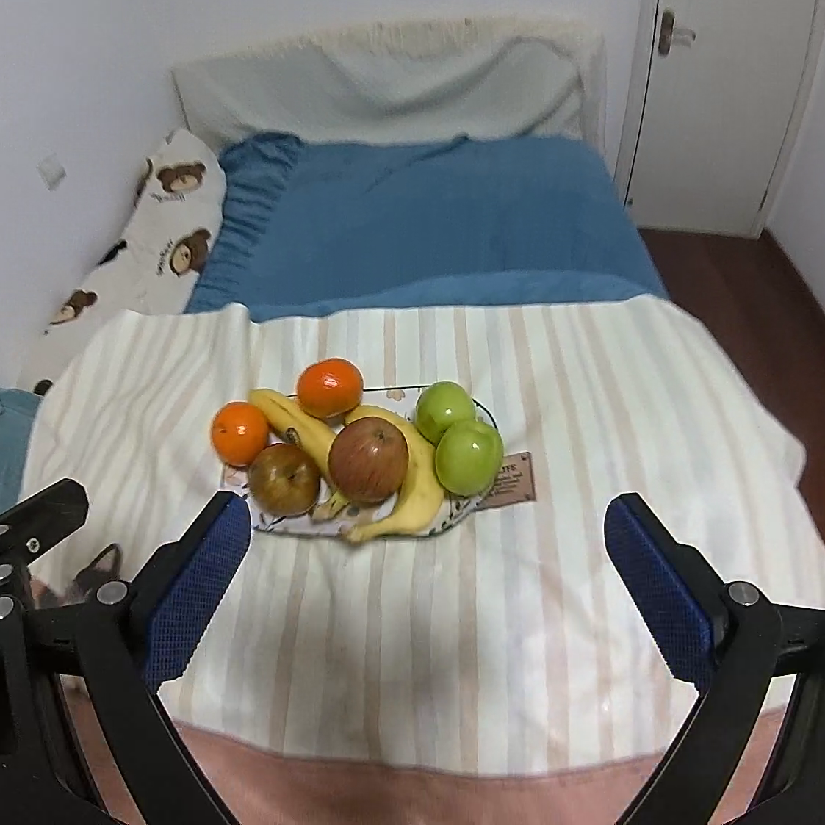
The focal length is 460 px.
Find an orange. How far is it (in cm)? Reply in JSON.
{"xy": [328, 385], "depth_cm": 41.8}
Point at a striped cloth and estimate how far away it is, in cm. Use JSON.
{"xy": [488, 647], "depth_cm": 31.0}
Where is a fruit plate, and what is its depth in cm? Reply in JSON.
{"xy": [398, 398], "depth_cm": 45.8}
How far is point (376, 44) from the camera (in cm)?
122.8
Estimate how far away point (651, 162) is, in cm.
158.1
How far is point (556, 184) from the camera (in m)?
1.189
